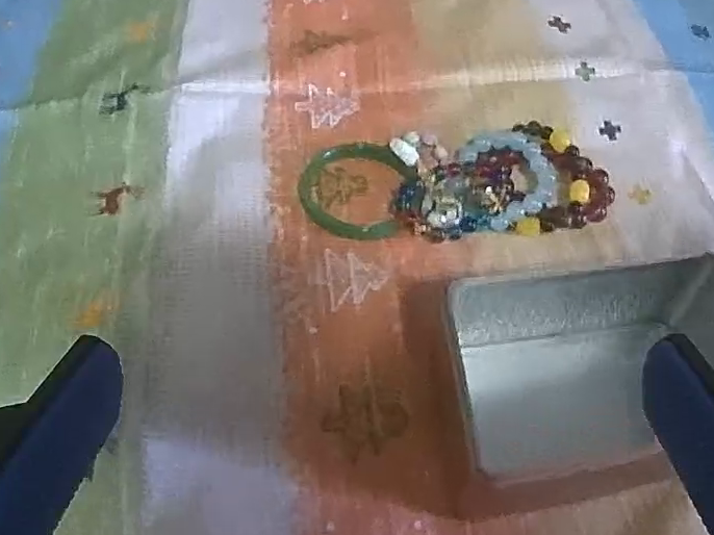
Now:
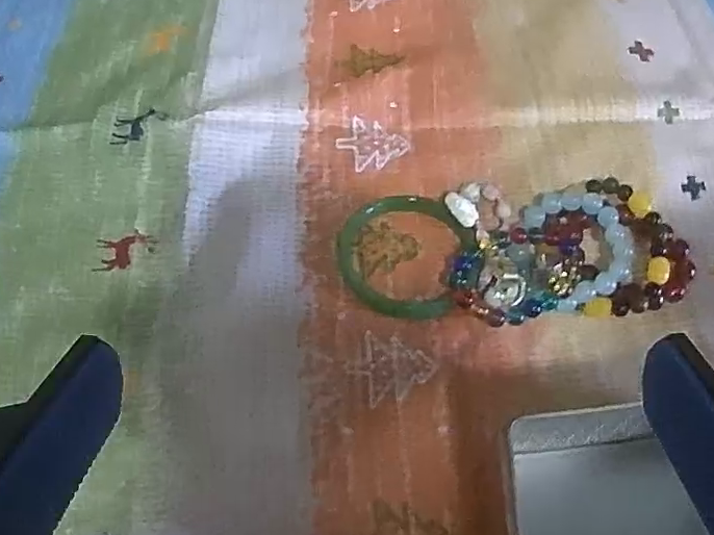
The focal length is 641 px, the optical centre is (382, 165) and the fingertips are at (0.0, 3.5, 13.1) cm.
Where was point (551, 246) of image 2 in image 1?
[483, 176]
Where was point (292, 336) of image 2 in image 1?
[262, 256]
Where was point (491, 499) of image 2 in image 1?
[444, 384]
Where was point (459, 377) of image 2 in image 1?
[408, 283]
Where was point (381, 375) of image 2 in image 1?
[340, 283]
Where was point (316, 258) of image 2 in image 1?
[281, 195]
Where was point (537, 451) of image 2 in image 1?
[482, 344]
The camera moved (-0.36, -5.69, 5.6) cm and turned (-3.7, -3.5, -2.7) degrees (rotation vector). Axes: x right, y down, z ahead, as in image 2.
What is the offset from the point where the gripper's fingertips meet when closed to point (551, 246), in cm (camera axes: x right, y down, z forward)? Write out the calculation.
Match in image 1: (483, 176)
Lens distortion: small
Without the rotation = (483, 176) rotated by (3.7, 3.5, 2.7) degrees = (524, 140)
Parallax in y = 140 - 246 = -106 px
Pixels from centre = 140 - 165 = -25 px
Depth = (focal length * move down - pixels from centre * move ahead) / parallax = (641 * (-5.69) - (-25) * 5.6) / (-106) = (-3647.29 - (-140)) / (-106) = -3507.29 / (-106) = 33.1 cm
Right of the camera: about 9.0 cm
Down from the camera: about 4.3 cm
Offset = (right, down, depth) - fingertips = (9.0, 4.3, 33.1) - (0.0, 3.5, 13.1) = (9.0, 0.8, 20.0) cm
Is that point where the fingertips would close? no
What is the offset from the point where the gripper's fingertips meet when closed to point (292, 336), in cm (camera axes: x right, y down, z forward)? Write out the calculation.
Match in image 1: (262, 256)
Lens distortion: small
Without the rotation = (262, 256) rotated by (3.7, 3.5, 2.7) degrees = (300, 209)
Parallax in y = 209 - 336 = -127 px
Pixels from centre = 209 - 165 = 44 px
Depth = (focal length * move down - pixels from centre * move ahead) / parallax = (641 * (-5.69) - 44 * 5.6) / (-127) = (-3647.29 - 246.4) / (-127) = -3893.69 / (-127) = 30.7 cm
Right of the camera: about -4.4 cm
Down from the camera: about 8.5 cm
Offset = (right, down, depth) - fingertips = (-4.4, 8.5, 30.7) - (0.0, 3.5, 13.1) = (-4.4, 5.0, 17.6) cm
Is that point where the fingertips would close? no
